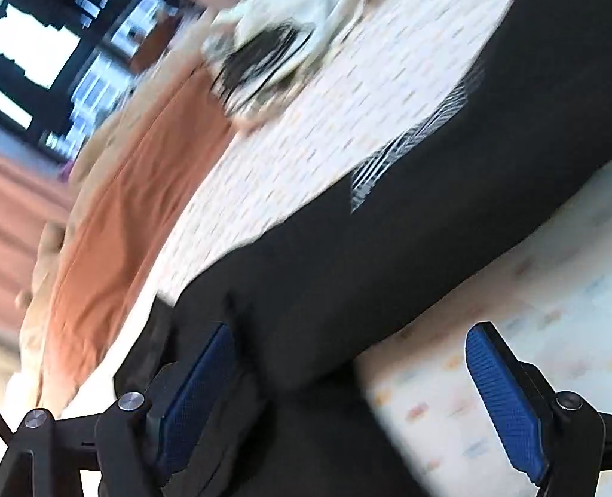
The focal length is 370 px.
| viewer distance to point (155, 231) | 63 cm |
| point (146, 423) depth | 7 cm |
| point (121, 54) distance to camera | 180 cm |
| measured depth of point (183, 16) | 162 cm |
| point (556, 362) depth (from camera) | 13 cm |
| point (94, 324) depth | 63 cm |
